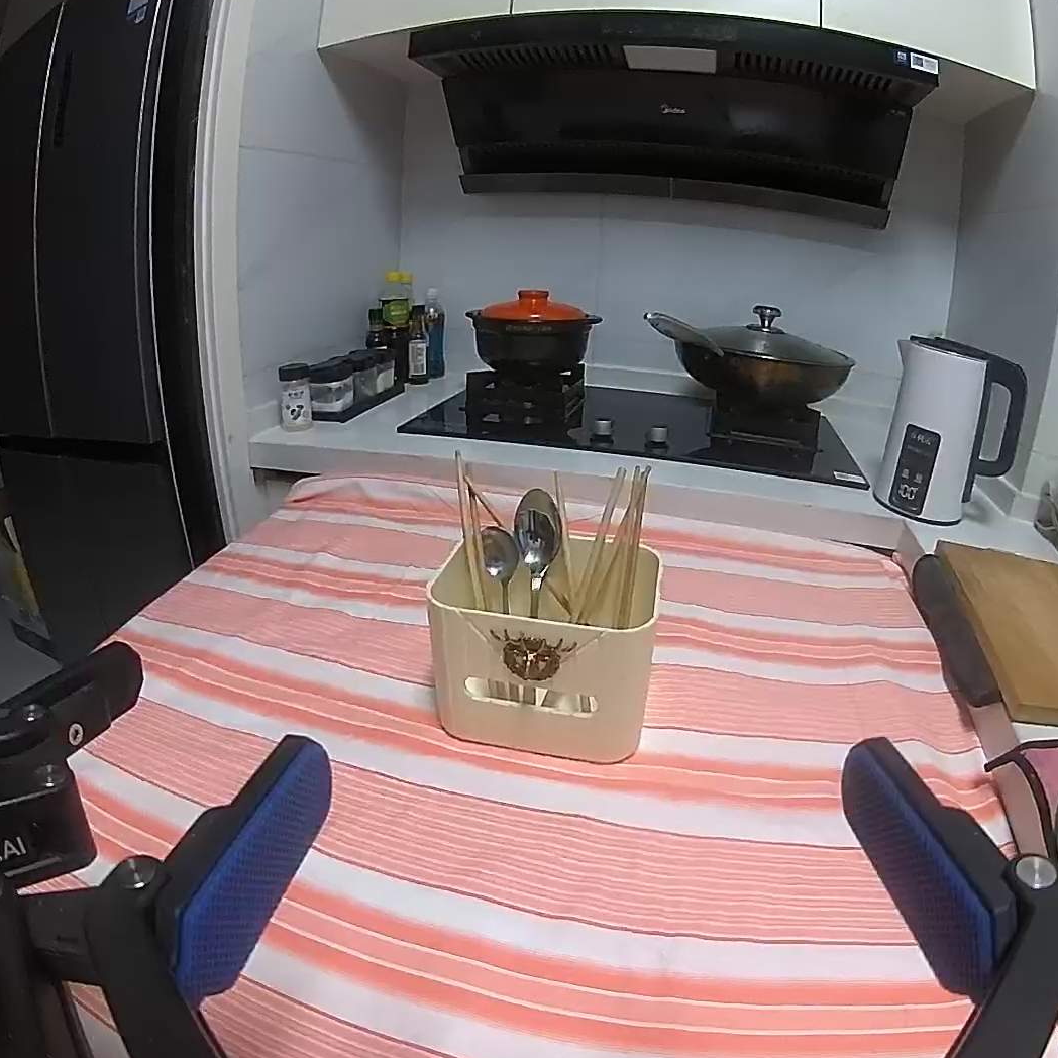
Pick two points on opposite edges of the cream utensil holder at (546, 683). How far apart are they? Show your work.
Actual span ≈ 15.3 cm
Edges: (433, 654), (653, 653)
Span in the image = sqrt((653 - 433)^2 + (654 - 653)^2) = 220 px
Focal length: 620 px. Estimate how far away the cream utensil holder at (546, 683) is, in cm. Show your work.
Distance = focal length * actual span / span in the image = 620 * 15.3 / 220 = 43.1 cm
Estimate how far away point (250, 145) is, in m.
0.727
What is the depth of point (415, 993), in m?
0.271
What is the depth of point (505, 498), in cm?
81.2
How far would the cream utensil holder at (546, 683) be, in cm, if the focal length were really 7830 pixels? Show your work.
Distance = focal length * actual span / span in the image = 7830 * 15.3 / 220 = 544.5 cm
